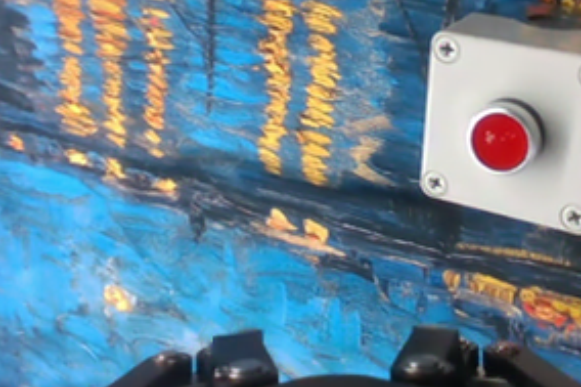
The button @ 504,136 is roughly 28 millimetres across.
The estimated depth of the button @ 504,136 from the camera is 364 millimetres.
